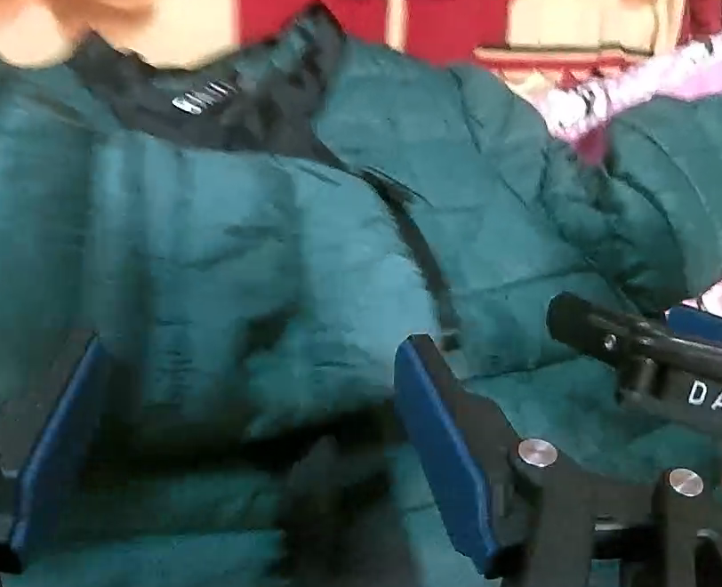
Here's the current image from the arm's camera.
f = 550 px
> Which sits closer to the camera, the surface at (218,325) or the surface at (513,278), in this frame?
surface at (218,325)
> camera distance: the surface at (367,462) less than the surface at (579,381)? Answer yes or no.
Yes.
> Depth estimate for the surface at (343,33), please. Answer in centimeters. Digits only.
33.0
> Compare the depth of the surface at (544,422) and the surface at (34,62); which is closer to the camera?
surface at (544,422)
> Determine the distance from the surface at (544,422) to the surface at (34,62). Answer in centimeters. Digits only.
35.2
